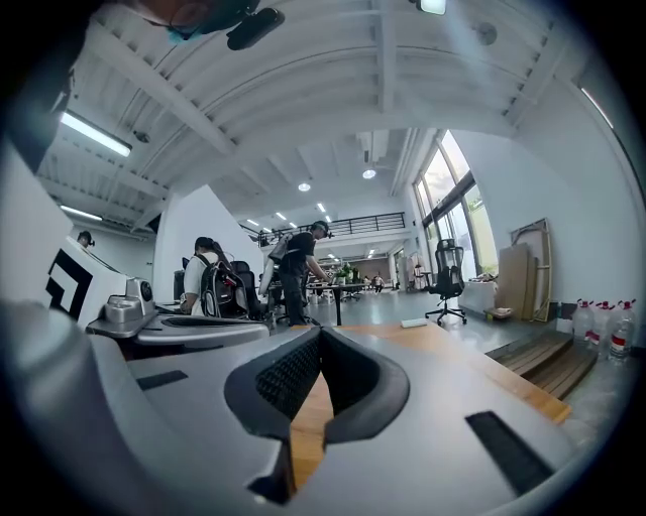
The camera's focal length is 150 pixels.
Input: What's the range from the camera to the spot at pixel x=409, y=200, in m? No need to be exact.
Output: It's about 5.42 meters away.
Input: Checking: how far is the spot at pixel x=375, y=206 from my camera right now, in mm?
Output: Somewhere near 6581 millimeters.
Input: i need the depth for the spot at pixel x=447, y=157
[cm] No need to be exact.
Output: The camera is 287 centimeters from the spot at pixel x=447, y=157.
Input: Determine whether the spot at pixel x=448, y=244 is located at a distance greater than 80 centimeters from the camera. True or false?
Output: true
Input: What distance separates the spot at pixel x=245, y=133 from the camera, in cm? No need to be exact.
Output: That's 145 centimeters.
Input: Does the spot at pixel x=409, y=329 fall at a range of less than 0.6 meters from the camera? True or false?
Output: false
